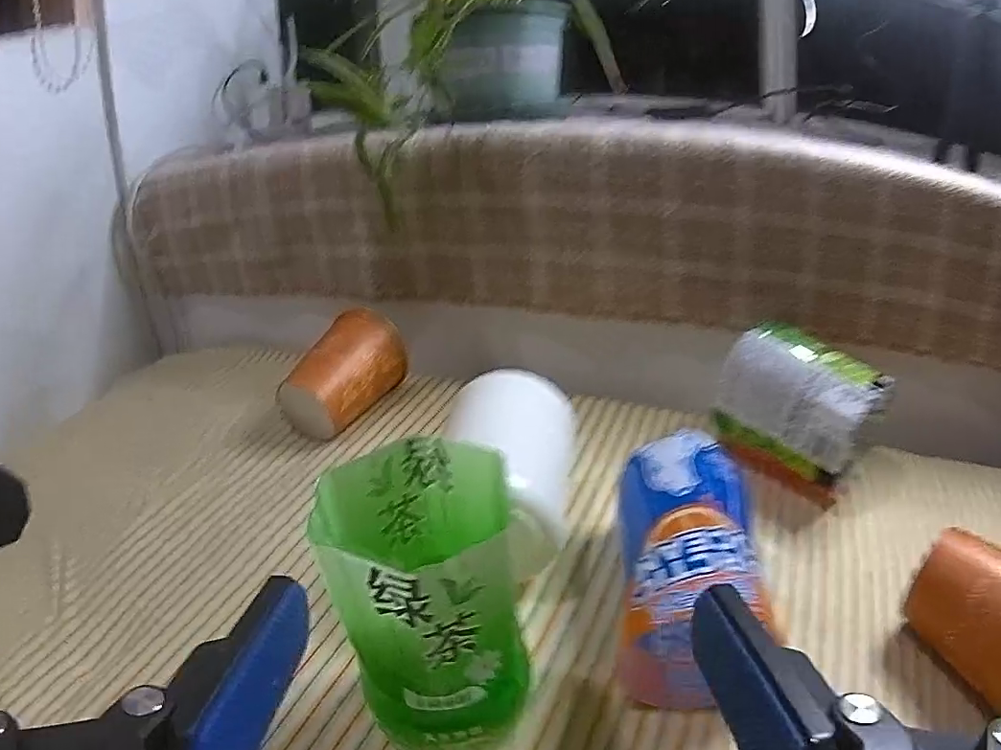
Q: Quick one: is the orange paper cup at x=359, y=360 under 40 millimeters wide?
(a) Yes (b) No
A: b
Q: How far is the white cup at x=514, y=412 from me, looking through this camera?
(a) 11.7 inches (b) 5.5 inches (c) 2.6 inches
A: a
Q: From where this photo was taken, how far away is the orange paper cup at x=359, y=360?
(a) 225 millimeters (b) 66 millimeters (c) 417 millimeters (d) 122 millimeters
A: c
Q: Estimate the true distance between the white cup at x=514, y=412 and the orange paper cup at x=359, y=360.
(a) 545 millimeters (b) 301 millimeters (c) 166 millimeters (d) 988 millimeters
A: c
